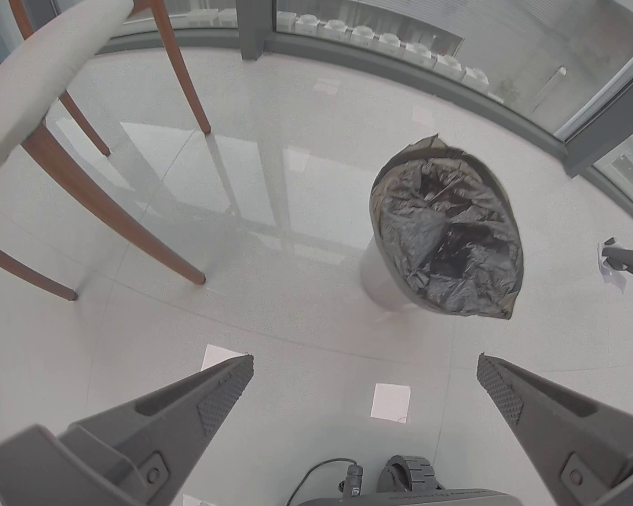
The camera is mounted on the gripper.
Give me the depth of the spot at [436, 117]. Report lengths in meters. 0.700 meters
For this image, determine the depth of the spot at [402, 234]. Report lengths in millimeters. 299 millimeters
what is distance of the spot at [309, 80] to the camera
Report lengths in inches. 28.3 inches
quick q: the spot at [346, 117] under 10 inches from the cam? no
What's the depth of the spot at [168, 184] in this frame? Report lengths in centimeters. 57.0 centimeters
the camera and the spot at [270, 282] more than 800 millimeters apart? no
